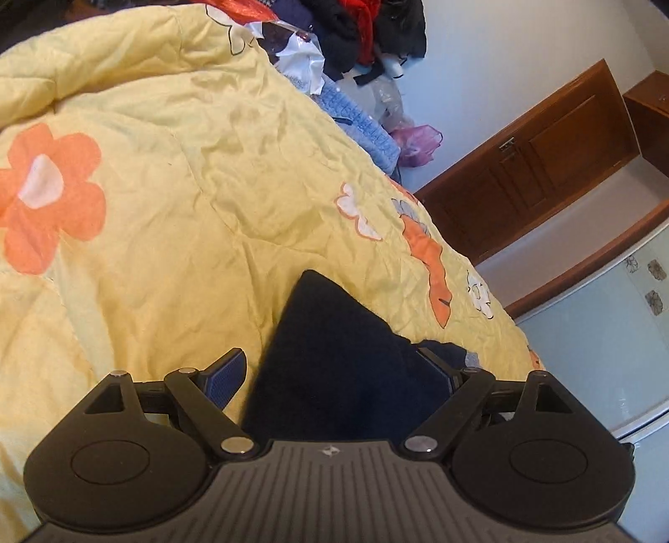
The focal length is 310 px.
[INFO] the spot at pixel [431, 171] z-depth (cm): 206.7
[INFO] depth at the spot at pixel [393, 49] (cm): 120.6
[INFO] nearest pick (the spot at pixel [550, 82], the spot at pixel [318, 351]): spot at pixel [318, 351]
[INFO] nearest to cam (the spot at pixel [228, 433]|the spot at pixel [262, 19]): spot at pixel [228, 433]
[INFO] the spot at pixel [501, 410] observed depth (cm): 8.0
